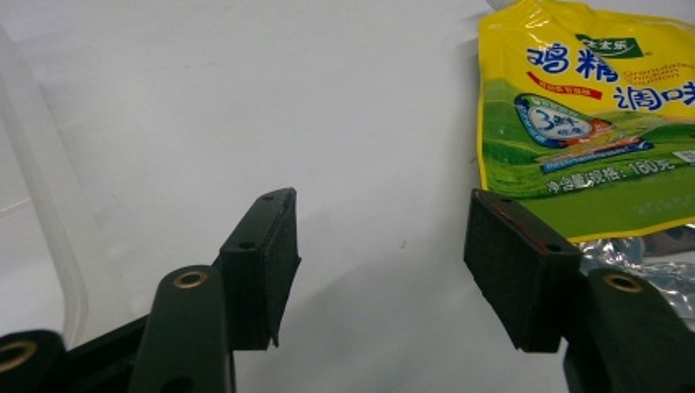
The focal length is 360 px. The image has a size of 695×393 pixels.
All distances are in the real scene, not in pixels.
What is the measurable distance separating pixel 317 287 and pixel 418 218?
46mm

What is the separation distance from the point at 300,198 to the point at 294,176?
0.50 inches

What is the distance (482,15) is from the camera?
233 millimetres

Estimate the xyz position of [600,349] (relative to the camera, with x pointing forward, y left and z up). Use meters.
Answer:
(0.055, -0.040, -0.024)

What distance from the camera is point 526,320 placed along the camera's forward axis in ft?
0.236

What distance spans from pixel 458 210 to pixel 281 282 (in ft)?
0.270

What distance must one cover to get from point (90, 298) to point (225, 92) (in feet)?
0.374

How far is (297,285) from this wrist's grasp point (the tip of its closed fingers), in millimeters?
35

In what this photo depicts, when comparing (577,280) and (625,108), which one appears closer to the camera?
(577,280)

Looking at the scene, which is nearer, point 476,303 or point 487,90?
point 476,303

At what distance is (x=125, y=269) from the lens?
4.90 inches

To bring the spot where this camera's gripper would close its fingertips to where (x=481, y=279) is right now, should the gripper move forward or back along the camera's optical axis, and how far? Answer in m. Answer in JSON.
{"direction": "back", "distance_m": 0.023}

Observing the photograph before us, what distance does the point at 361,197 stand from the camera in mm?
142

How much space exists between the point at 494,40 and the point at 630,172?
0.110 metres

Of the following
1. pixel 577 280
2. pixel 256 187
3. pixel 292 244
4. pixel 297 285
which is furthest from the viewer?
pixel 256 187

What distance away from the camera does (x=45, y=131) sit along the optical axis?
16.8cm

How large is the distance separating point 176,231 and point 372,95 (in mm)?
112

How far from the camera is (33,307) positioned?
0.382ft

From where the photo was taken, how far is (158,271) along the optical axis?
0.407 feet

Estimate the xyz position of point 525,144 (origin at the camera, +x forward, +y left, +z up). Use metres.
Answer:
(0.138, -0.069, 0.020)

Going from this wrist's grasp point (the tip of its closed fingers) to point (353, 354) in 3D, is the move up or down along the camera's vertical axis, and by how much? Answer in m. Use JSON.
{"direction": "down", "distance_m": 0.040}

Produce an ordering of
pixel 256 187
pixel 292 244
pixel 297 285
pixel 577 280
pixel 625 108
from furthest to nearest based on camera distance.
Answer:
pixel 625 108
pixel 256 187
pixel 297 285
pixel 292 244
pixel 577 280

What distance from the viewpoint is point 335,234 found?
132 mm

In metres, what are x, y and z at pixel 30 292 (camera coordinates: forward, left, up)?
(0.119, 0.107, -0.032)

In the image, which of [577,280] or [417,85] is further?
[417,85]

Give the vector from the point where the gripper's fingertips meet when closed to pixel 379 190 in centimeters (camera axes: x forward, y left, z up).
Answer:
(3.1, -0.3, 1.0)

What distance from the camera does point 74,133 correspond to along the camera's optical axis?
0.168 meters
